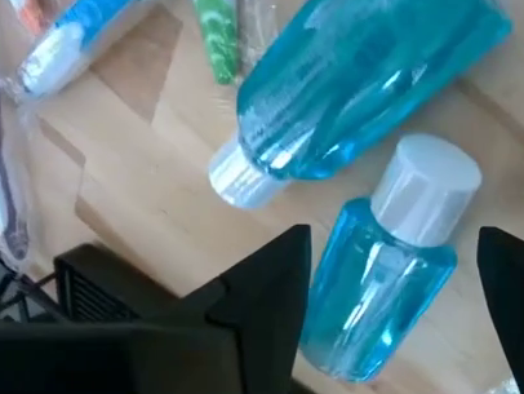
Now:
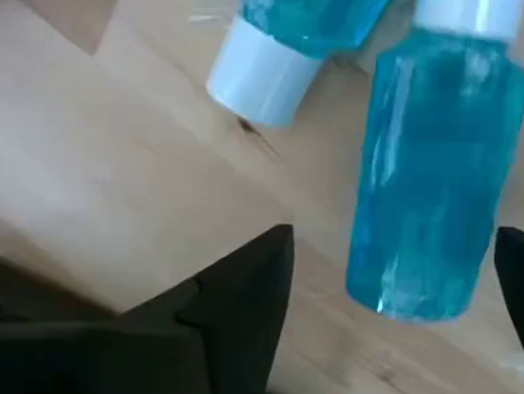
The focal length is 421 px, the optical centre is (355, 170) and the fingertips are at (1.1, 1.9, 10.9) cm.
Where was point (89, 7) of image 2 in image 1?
[144, 89]
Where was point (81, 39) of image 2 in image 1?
[141, 111]
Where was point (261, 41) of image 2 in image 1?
[244, 160]
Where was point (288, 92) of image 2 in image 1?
[263, 194]
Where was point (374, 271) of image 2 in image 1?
[325, 343]
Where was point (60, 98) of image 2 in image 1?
[132, 150]
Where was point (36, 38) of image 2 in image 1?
[114, 109]
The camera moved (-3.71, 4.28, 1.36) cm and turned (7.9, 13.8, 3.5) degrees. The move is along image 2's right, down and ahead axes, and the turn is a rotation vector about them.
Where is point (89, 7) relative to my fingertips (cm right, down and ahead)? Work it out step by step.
Same point in image 1: (144, 89)
Lens distortion: small
Without the rotation = (144, 89) rotated by (-7.9, -13.8, -3.5) degrees = (-2, 158)
Parallax in y = 158 - 7 = 151 px
Pixels from centre = 158 - 170 = -12 px
Depth = (focal length · move down - pixels from centre · move ahead) / parallax = (421 · 4.28 - (-12) · 1.36) / 151 = (1801.88 - (-16.32)) / 151 = 1818.2 / 151 = 12.0 cm
Right of the camera = (x - centre x) · depth / focal length = (89 - 355) · 12.0 / 421 = -7.6 cm
Down from the camera = (y - centre y) · depth / focal length = (7 - 170) · 12.0 / 421 = -4.6 cm
Offset = (right, down, depth) - fingertips = (-7.6, -4.6, 12.0) - (1.1, 1.9, 10.9) = (-8.7, -6.5, 1.1) cm
Between the fingers? no
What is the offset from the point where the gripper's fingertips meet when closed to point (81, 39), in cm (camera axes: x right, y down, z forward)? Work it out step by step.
Same point in image 1: (141, 111)
Lens distortion: small
Without the rotation = (141, 111) rotated by (-7.9, -13.8, -3.5) degrees = (-7, 183)
Parallax in y = 183 - 39 = 144 px
Pixels from centre = 183 - 170 = 13 px
Depth = (focal length · move down - pixels from centre · move ahead) / parallax = (421 · 4.28 - 13 · 1.36) / 144 = (1801.88 - 17.68) / 144 = 1784.2 / 144 = 12.4 cm
Right of the camera = (x - centre x) · depth / focal length = (81 - 355) · 12.4 / 421 = -8.1 cm
Down from the camera = (y - centre y) · depth / focal length = (39 - 170) · 12.4 / 421 = -3.9 cm
Offset = (right, down, depth) - fingertips = (-8.1, -3.9, 12.4) - (1.1, 1.9, 10.9) = (-9.2, -5.8, 1.5) cm
Between the fingers? no
